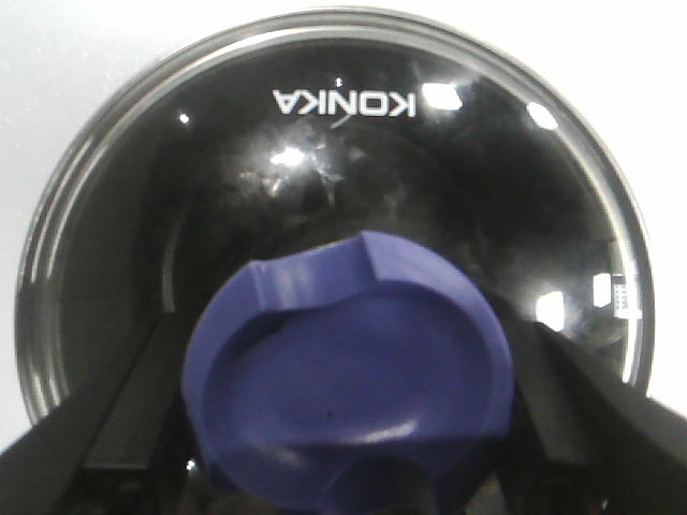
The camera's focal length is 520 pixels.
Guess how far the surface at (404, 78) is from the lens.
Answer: About 14.4 centimeters.
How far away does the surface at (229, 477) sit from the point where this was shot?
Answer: Around 8.1 centimeters.
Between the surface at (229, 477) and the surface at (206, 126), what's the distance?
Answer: Straight line: 9.4 centimeters.
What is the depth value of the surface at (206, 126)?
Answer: Around 14.4 centimeters.
